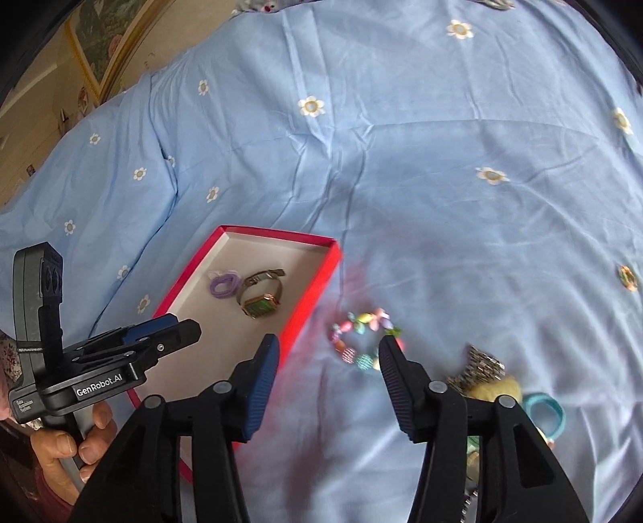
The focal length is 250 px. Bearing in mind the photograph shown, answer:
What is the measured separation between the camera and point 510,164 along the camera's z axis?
0.246 m

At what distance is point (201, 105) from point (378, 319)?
2.128ft

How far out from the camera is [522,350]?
0.142m

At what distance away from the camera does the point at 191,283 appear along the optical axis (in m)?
0.328

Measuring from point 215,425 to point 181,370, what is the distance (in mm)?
250

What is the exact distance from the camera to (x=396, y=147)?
349mm

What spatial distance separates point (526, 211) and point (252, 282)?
1.102 feet

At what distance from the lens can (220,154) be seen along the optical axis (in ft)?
1.705

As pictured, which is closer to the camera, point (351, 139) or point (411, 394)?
point (411, 394)

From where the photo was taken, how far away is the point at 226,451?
0.162 ft

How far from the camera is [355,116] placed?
365mm

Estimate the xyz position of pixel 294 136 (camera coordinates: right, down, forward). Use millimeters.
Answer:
(-61, -267, 415)

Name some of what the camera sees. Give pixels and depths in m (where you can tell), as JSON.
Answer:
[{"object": "teal hair tie", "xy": [549, 414]}, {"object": "colourful bead bracelet", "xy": [364, 340]}, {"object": "gold watch", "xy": [261, 300], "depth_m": 0.243}, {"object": "small round trinket", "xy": [628, 278]}]

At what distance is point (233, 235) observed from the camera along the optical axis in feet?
1.167

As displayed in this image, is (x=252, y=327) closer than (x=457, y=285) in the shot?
No

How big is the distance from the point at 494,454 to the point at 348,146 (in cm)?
44.2

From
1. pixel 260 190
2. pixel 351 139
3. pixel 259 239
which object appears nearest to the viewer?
pixel 259 239

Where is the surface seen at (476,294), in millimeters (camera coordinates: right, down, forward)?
(131, 16, 187)
